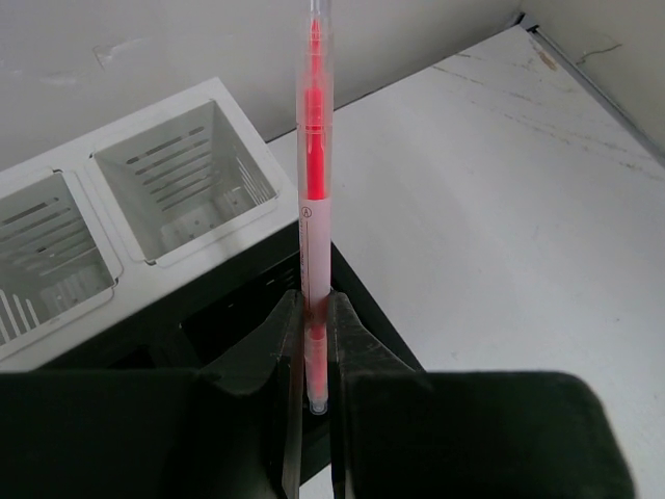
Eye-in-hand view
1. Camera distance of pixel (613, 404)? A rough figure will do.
32 centimeters
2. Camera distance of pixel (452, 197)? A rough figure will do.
38 centimeters
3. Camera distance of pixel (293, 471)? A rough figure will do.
9 centimeters
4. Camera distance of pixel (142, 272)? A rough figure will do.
20 centimeters
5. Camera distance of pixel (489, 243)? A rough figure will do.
36 centimeters
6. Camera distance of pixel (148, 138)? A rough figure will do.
23 centimeters
